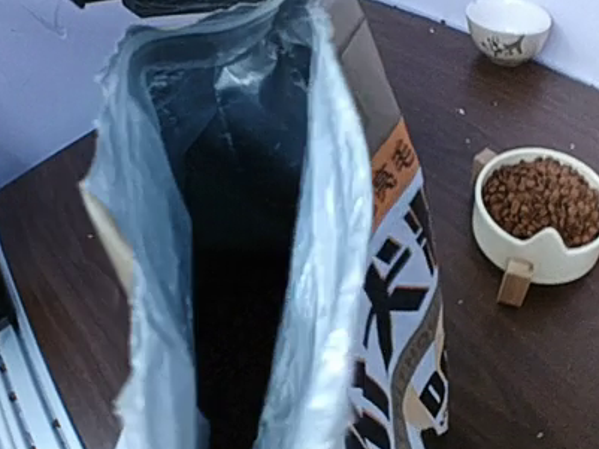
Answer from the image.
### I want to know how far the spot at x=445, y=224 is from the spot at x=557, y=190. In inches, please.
4.5

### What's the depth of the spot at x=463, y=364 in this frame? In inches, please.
14.5

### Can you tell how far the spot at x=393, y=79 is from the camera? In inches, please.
25.2

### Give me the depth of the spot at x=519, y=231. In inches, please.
15.4

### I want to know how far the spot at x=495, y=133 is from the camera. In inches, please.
21.4

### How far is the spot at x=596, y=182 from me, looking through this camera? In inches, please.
15.9

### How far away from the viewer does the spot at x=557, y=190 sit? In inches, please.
15.4

